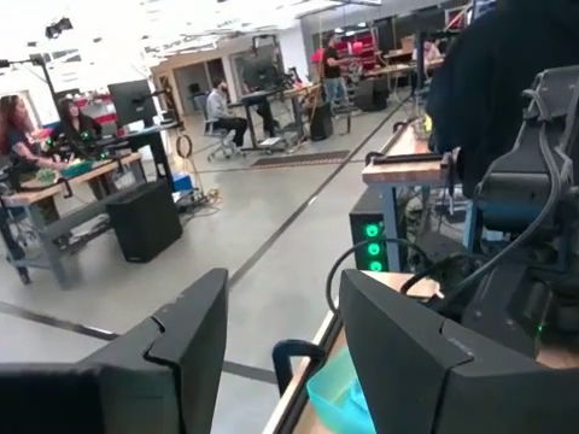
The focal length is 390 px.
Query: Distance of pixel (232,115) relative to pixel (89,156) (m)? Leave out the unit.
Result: 2.81
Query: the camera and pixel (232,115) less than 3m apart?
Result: no
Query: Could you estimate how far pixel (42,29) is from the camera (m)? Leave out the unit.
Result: 4.52
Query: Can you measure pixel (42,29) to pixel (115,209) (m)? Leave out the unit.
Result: 3.00
